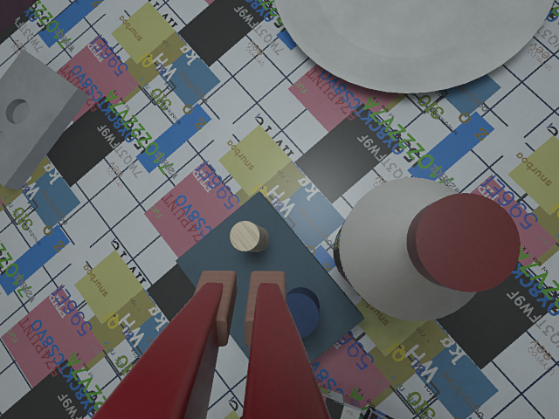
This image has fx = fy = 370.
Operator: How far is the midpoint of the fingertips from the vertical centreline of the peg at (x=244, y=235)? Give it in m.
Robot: 0.038
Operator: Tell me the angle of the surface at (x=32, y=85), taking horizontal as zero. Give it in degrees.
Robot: 0
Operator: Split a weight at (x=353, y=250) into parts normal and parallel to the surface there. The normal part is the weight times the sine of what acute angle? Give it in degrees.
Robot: 26
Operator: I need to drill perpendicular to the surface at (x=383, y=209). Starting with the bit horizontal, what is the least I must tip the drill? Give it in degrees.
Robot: 26
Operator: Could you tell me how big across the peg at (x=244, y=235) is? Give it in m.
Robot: 0.021
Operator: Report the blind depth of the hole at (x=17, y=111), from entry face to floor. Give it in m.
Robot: 0.008
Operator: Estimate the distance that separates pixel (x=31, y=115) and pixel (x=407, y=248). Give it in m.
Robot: 0.395
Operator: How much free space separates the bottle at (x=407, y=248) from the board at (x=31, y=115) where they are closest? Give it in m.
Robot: 0.293
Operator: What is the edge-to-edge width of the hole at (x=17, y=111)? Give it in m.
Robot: 0.026
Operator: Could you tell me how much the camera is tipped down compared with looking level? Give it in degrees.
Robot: 80
